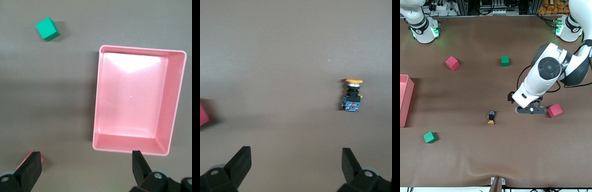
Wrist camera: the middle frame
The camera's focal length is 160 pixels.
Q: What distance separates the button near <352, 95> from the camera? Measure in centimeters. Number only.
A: 36.4
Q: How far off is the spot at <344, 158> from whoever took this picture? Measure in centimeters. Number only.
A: 13.8
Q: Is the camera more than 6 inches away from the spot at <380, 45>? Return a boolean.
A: true
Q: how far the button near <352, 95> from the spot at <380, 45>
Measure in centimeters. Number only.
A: 14.7
